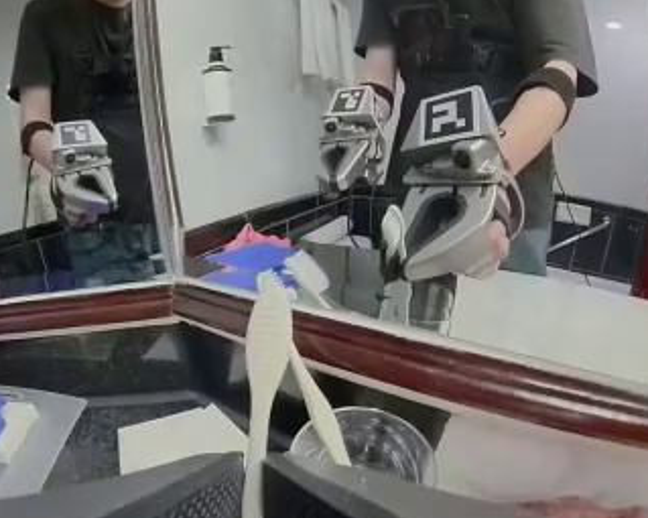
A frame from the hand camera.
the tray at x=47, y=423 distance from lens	0.18 m.
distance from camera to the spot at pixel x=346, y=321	0.19 m.
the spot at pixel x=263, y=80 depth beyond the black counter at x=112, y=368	0.55 m.
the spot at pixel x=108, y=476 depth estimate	0.18 m.
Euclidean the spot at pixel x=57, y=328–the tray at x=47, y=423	0.09 m.
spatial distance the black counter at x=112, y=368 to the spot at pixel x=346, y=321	0.24 m.
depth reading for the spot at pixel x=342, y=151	0.48 m.
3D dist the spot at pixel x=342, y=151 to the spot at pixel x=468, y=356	0.39 m.
